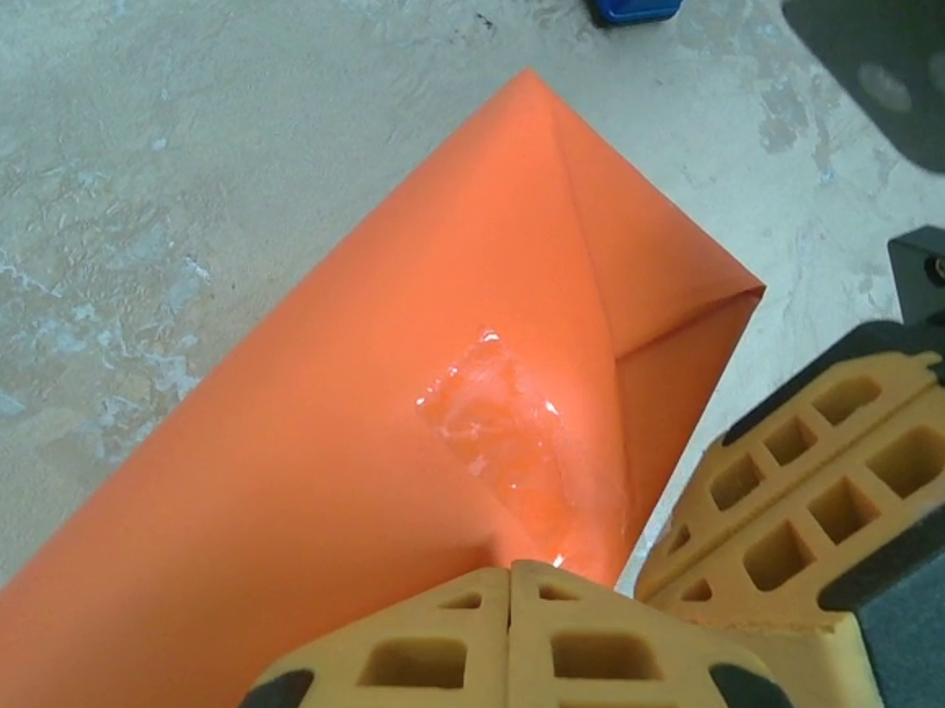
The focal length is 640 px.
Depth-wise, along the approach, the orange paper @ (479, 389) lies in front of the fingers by 15 millimeters.
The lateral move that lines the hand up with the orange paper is 4 millimeters left.
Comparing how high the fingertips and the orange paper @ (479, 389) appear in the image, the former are lower.
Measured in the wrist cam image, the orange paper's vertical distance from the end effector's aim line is 26 millimeters up.
